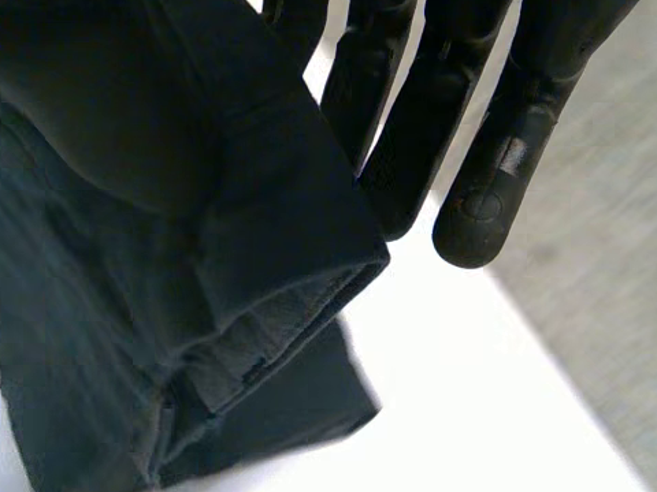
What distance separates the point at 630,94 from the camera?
61.1cm.

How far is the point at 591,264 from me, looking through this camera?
65.2cm.

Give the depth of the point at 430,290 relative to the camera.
58.7cm.

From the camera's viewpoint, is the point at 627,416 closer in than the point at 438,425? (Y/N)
N.

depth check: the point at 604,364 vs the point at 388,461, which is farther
The point at 604,364.

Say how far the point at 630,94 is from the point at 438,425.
42.2cm.

